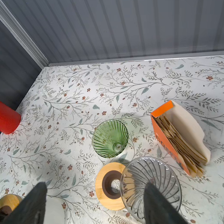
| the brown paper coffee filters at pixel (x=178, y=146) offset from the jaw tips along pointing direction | 166 mm |
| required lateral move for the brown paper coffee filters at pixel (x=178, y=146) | right |
